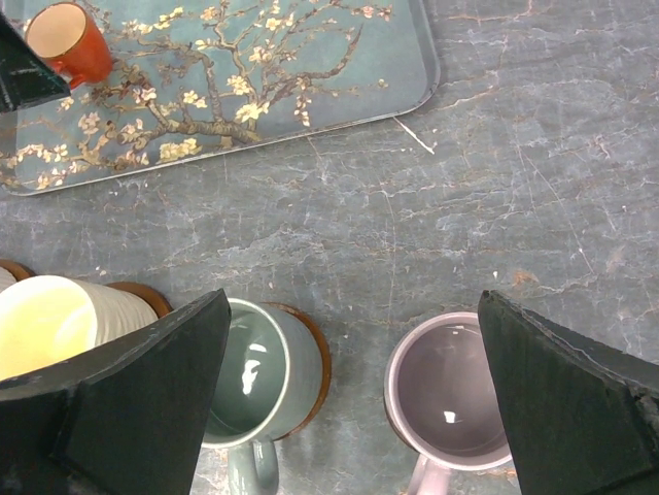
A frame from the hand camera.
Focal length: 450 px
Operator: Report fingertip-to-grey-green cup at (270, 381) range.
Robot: 9.6 inches
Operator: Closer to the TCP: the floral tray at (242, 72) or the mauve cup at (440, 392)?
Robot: The mauve cup
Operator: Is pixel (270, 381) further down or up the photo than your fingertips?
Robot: Down
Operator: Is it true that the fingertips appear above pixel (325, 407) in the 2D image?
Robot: Yes
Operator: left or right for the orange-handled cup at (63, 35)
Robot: Left
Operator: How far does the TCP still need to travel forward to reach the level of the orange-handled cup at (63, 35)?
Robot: 13.1 inches
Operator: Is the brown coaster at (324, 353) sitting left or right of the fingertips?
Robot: Left
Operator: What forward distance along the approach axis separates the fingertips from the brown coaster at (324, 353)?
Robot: 3.1 inches
